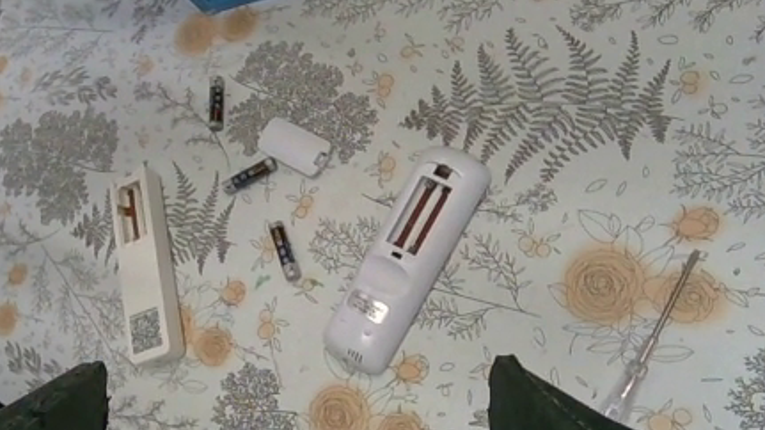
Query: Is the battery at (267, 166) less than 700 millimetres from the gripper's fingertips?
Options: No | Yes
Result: Yes
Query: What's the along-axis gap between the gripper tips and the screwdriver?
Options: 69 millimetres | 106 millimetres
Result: 106 millimetres
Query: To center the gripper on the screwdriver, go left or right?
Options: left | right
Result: right
